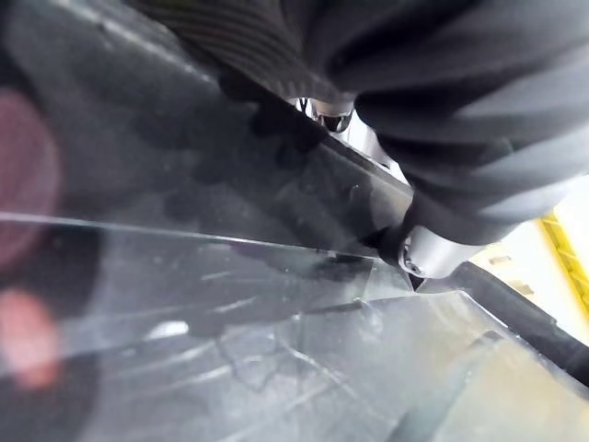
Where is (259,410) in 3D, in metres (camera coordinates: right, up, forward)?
(-0.011, -0.043, 0.072)

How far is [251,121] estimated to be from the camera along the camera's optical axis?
86mm

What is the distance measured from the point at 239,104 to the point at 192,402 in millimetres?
76

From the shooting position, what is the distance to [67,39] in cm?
5.7

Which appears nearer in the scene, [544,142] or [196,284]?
[544,142]

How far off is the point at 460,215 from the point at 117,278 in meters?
0.091

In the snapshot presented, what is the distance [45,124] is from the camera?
0.063 meters

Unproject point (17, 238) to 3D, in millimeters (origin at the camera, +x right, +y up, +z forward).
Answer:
(-63, 0, 64)

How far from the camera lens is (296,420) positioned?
7.4 centimetres

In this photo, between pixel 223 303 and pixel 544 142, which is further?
pixel 223 303

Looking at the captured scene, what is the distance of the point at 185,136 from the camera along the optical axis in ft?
0.267

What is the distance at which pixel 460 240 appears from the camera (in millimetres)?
82

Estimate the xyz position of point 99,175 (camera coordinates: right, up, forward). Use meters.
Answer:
(-0.051, 0.016, 0.073)

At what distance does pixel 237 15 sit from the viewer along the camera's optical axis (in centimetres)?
6.7

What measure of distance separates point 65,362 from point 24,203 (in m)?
0.039

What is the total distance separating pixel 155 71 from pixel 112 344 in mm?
62

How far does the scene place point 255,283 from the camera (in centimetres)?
9.7

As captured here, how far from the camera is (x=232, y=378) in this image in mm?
71

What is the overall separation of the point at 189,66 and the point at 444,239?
8.4 centimetres
